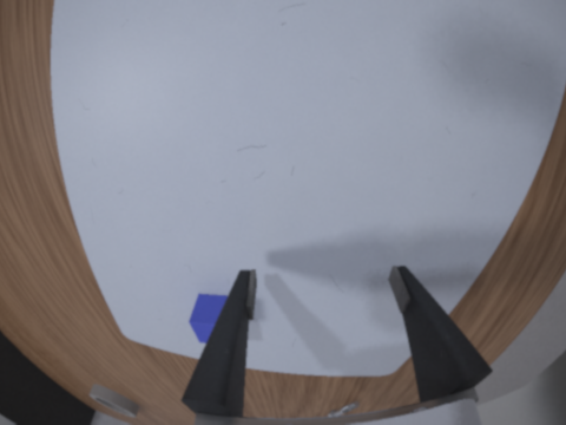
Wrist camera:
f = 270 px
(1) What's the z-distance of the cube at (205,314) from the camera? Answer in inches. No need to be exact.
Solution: Around 5 in.
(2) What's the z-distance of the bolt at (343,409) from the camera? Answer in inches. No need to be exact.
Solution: Around 10 in.
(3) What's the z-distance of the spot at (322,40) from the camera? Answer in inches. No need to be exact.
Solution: Around 3 in.
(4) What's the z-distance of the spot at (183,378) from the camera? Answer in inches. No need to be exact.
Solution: Around 9 in.
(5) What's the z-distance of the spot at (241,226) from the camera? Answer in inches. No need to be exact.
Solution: Around 5 in.
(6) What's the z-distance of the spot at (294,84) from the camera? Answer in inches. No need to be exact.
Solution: Around 3 in.
